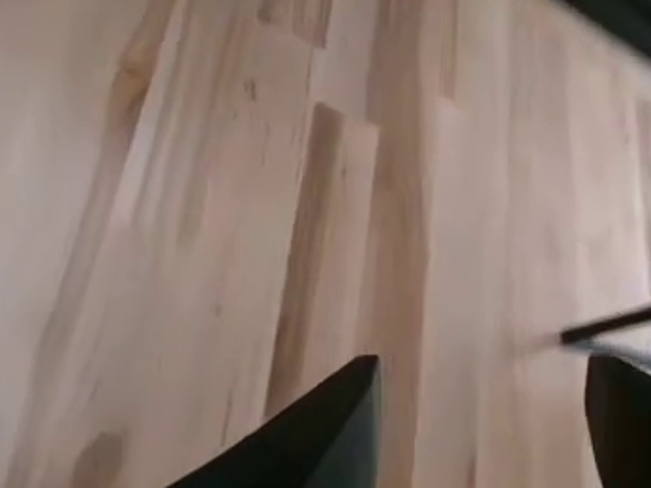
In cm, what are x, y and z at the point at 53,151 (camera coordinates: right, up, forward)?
(-12.2, 4.2, 30.5)

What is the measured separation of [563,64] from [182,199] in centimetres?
36.3

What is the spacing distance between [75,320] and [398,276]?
0.559 feet

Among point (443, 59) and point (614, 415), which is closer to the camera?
point (614, 415)

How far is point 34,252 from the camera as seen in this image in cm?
28.6

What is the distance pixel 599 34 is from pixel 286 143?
1.233ft

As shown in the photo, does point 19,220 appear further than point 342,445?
Yes

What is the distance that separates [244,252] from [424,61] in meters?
0.207

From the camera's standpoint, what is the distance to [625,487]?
0.080 meters

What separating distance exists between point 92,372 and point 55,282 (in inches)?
1.67

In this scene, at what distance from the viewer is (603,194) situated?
48.0 cm

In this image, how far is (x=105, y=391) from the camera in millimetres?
277

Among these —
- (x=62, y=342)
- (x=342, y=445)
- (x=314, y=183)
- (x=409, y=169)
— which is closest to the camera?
(x=342, y=445)

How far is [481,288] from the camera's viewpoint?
387 millimetres

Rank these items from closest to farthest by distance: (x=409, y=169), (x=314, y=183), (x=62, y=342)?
(x=62, y=342) < (x=314, y=183) < (x=409, y=169)

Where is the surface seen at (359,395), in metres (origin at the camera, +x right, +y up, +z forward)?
(0.005, -0.021, 0.086)

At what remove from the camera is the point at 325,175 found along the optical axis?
365 millimetres

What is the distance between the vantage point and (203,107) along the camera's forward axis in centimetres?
34.6

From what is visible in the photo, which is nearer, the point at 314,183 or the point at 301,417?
the point at 301,417

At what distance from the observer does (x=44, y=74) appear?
316 mm

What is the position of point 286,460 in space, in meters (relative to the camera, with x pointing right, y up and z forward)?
(-0.004, -0.024, 0.067)

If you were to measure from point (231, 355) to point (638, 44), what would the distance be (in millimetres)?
514

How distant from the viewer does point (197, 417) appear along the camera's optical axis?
11.34 inches
